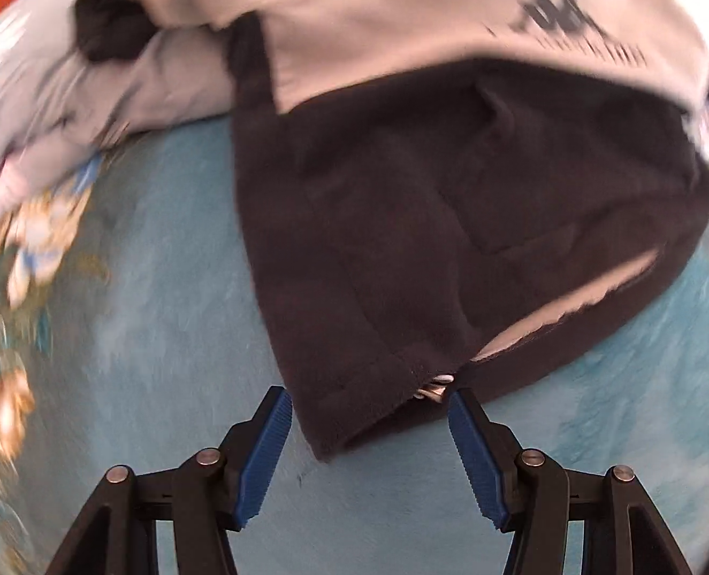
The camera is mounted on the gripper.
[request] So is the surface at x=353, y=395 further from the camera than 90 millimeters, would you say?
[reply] Yes.
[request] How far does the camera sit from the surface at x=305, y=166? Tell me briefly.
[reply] About 179 millimeters from the camera.
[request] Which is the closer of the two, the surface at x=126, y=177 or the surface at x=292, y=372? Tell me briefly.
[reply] The surface at x=292, y=372.
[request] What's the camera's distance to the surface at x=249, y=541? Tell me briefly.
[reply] It's 130 millimeters away.
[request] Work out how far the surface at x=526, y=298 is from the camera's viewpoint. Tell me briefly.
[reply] 155 millimeters or so.
